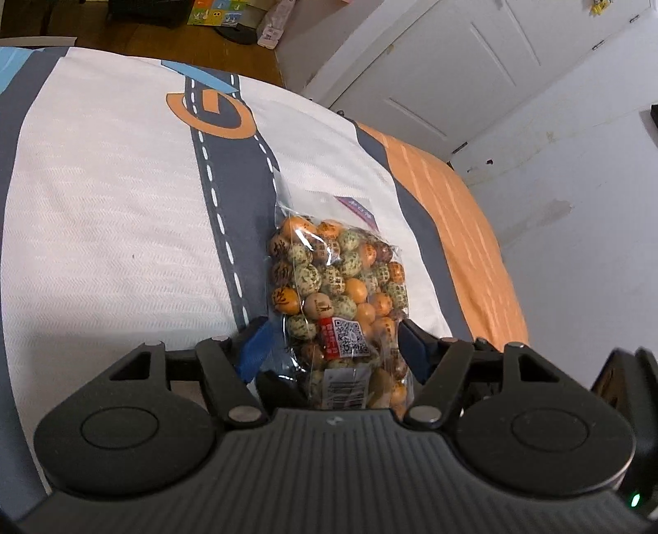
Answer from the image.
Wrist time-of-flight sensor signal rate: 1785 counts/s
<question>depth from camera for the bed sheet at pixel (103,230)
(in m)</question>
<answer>0.121 m</answer>
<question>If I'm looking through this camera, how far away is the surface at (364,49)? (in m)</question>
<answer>0.896 m</answer>
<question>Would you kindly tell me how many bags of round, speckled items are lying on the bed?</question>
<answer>One</answer>
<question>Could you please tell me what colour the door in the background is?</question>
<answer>White</answer>
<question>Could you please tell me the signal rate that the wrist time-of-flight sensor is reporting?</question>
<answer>1785 counts/s</answer>
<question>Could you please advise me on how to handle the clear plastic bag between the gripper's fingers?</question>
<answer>Grip it gently but securely, and lift it slowly so that the plastic doesn't tear and spill the contents.</answer>
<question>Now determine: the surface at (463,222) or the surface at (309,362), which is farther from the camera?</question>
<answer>the surface at (463,222)</answer>
